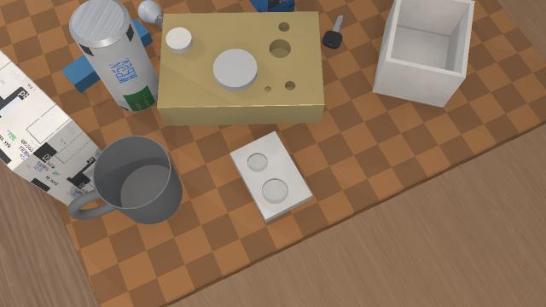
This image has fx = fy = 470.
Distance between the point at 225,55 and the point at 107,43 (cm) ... 13 centimetres
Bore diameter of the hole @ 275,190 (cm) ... 3 centimetres
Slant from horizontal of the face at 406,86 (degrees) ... 90°
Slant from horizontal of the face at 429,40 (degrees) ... 0°
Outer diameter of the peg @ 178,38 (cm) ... 3 centimetres
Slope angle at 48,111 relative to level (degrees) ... 0°
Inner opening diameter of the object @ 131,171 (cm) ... 7 centimetres
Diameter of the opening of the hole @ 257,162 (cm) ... 2 centimetres
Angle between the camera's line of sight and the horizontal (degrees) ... 69°
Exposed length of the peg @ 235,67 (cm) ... 1 centimetre
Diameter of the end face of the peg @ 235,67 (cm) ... 5 centimetres
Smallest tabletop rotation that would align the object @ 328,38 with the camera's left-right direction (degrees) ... 69°
